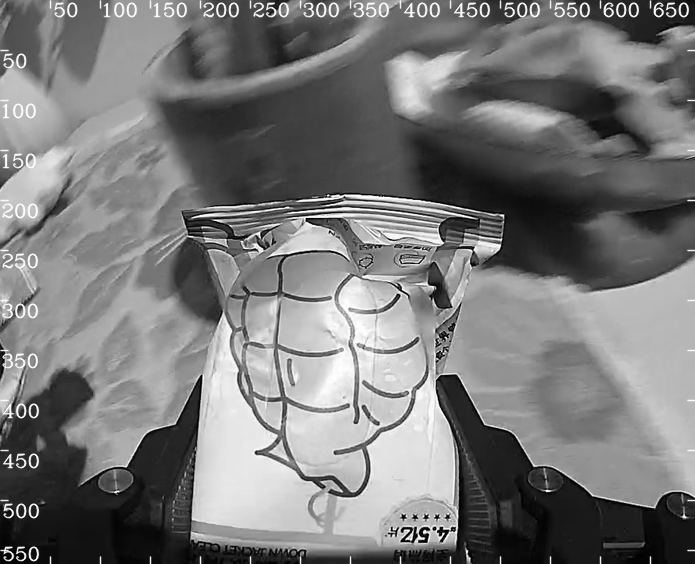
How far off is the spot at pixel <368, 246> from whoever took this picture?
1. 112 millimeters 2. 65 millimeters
1.
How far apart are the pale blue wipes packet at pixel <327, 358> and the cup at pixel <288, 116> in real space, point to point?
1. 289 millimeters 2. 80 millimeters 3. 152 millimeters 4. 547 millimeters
2.
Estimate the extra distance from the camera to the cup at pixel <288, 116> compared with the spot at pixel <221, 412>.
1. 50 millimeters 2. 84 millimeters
1.
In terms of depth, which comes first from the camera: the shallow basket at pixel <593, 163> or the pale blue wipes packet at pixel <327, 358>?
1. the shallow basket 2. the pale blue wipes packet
2.
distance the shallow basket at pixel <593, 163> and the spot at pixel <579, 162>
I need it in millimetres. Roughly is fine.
5 millimeters.
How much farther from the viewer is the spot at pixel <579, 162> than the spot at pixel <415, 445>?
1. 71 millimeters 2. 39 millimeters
1.
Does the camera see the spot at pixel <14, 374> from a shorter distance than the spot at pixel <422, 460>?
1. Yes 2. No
2.
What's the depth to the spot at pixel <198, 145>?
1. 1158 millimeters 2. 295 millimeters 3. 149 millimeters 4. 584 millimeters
3.
